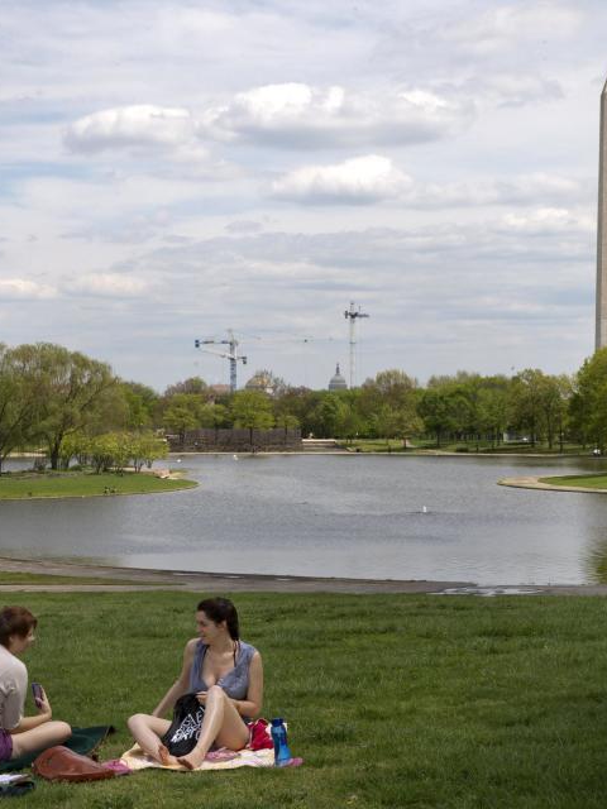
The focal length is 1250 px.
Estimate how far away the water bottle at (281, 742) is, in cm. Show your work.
Edges: (278, 717), (284, 766)
Real size ≈ 35.0 cm
Size in the image = √((284 − 278)² + (766 − 717)²) = 49 px
Distance from the camera = focal length × real size / size in the image = 1250 × 35.0 / 49 = 892.9 cm
